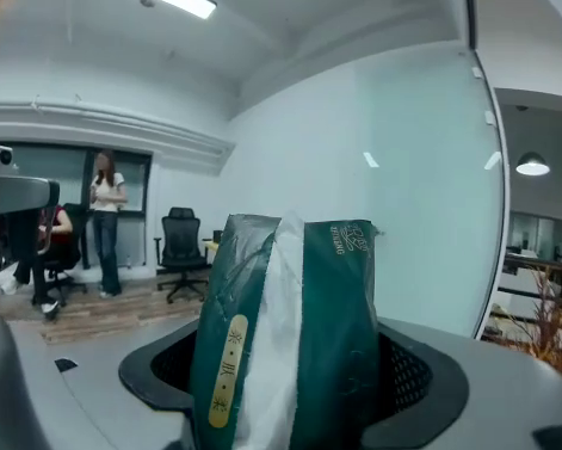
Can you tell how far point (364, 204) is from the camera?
1.21 meters

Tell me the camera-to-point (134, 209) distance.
2.33 meters

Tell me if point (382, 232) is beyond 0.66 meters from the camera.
yep

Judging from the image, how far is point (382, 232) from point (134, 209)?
3.17 meters

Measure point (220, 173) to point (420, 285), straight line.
2.96 meters

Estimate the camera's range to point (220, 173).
2.86 meters

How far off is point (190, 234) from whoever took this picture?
2.40 meters

